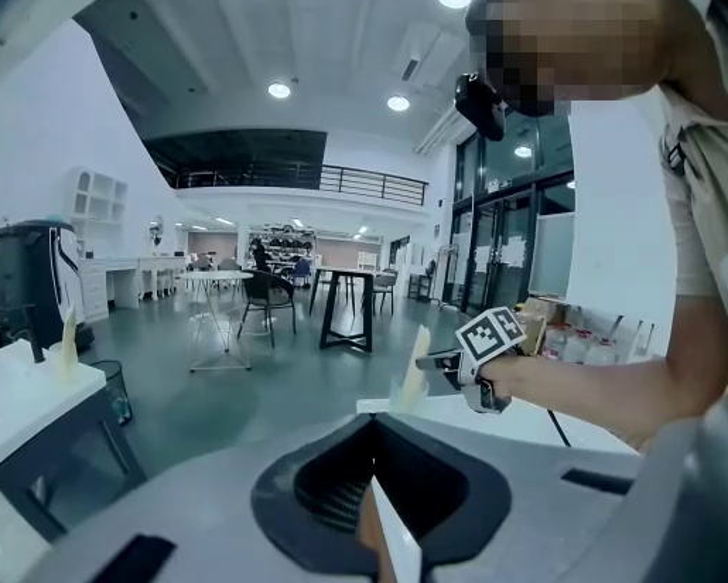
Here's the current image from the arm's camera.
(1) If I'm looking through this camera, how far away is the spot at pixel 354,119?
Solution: Estimated at 554.1 centimeters.
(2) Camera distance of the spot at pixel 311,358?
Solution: 171.2 centimeters or so.
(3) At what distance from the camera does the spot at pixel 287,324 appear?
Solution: 258.9 centimeters, roughly.
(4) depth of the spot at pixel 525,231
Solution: 315.3 centimeters.
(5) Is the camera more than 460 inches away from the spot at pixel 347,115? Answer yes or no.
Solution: no
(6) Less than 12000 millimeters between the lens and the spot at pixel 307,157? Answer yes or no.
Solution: yes
